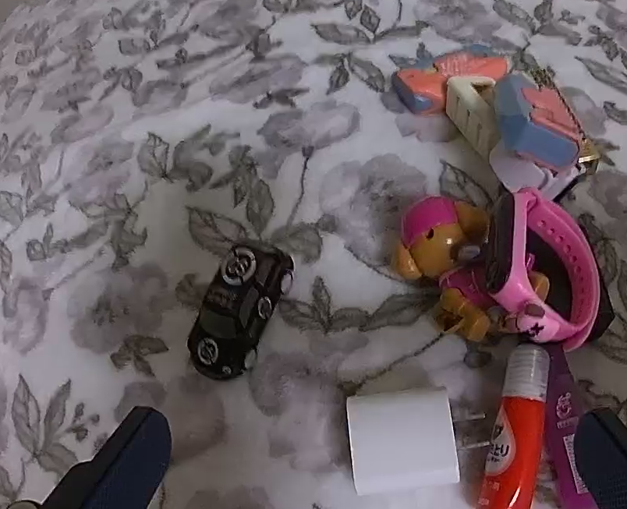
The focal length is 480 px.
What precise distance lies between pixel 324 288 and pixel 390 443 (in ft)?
0.30

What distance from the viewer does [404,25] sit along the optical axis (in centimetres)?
34.2

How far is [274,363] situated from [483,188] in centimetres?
14.8

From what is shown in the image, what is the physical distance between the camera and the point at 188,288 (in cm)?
26.2

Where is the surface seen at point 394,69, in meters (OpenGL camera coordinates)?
(0.054, 0.130, -0.315)

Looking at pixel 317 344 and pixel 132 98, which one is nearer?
pixel 317 344

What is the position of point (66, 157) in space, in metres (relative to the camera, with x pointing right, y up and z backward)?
(-0.204, 0.080, -0.351)

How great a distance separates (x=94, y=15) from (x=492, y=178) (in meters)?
0.51

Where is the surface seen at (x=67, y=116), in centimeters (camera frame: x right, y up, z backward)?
(-22.6, 12.5, -38.3)

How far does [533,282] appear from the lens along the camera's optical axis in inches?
6.55

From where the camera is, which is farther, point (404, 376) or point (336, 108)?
point (336, 108)

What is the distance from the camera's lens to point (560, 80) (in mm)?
284

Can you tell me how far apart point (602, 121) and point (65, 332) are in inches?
14.33

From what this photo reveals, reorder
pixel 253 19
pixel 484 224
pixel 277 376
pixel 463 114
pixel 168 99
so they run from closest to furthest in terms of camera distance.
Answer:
pixel 484 224 → pixel 277 376 → pixel 463 114 → pixel 168 99 → pixel 253 19

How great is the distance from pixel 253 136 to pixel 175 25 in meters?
0.21

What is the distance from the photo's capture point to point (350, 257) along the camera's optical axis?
25.0 centimetres

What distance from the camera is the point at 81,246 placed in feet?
0.98

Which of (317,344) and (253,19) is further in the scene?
(253,19)

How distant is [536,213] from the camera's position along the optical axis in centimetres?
18.5

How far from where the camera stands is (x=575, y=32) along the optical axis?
30.8cm

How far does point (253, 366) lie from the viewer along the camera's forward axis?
0.23m

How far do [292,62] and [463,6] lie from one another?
0.490 ft

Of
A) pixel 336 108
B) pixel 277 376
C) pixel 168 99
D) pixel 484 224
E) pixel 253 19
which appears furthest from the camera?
pixel 253 19
